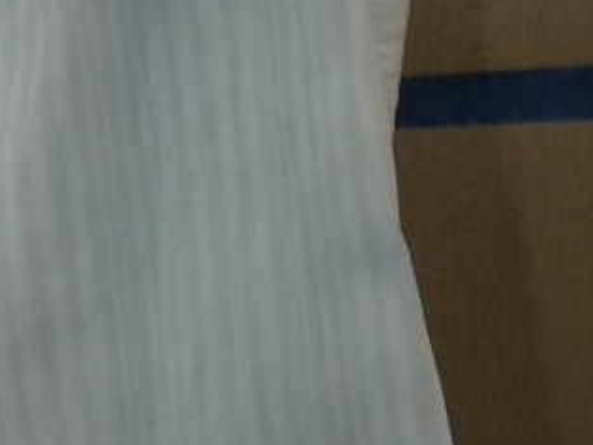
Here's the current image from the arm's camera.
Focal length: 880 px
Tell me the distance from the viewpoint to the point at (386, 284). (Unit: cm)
16.0 cm
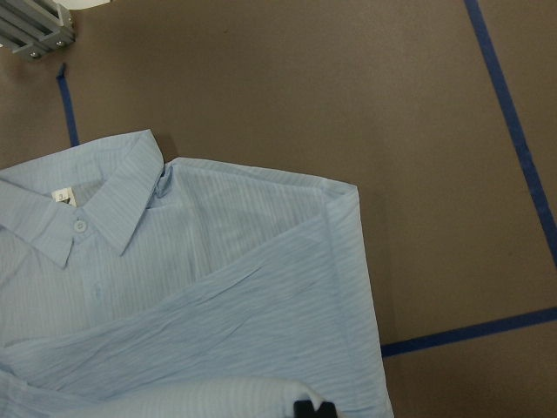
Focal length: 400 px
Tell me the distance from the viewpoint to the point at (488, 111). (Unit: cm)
33.4 cm
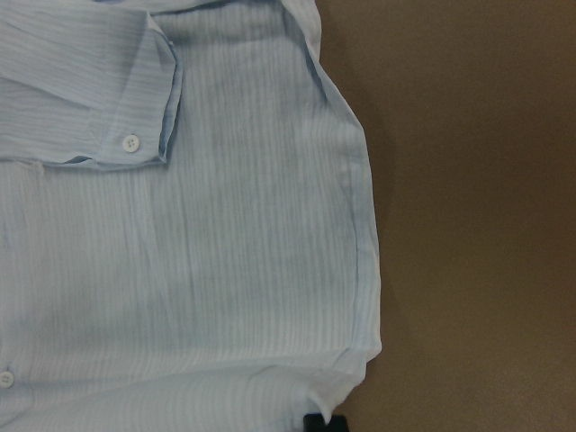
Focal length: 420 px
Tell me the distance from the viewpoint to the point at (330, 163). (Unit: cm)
26.9 cm
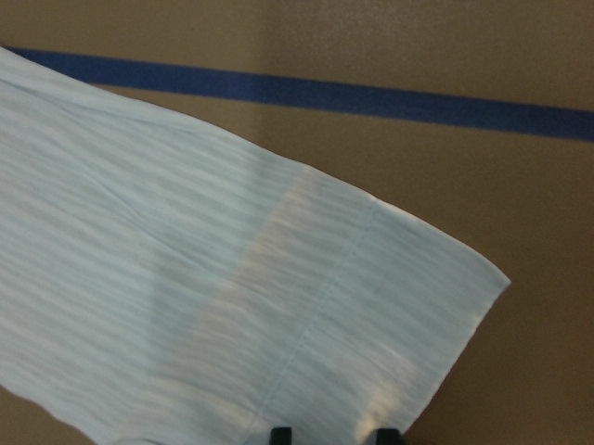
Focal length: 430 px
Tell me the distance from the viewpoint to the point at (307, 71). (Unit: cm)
15.1 cm
